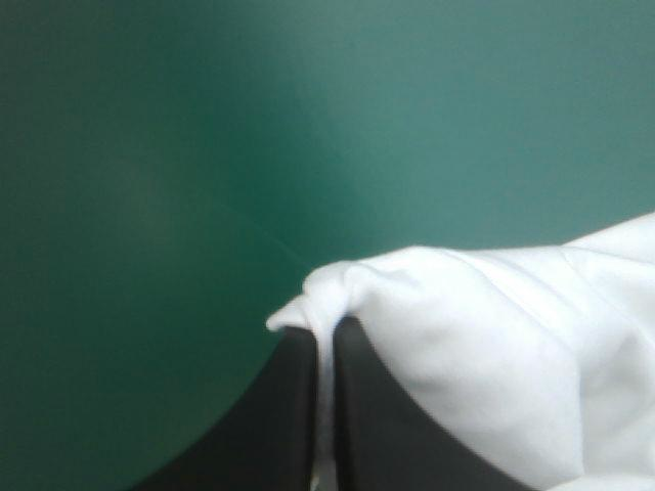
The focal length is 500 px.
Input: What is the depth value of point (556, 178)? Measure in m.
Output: 0.228 m or so.
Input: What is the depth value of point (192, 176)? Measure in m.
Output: 0.272 m or so.
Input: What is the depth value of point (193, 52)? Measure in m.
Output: 0.283 m or so.
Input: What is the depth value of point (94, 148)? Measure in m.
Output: 0.286 m or so.
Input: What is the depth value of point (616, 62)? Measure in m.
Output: 0.230 m or so.
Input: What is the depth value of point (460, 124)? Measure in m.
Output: 0.241 m or so.
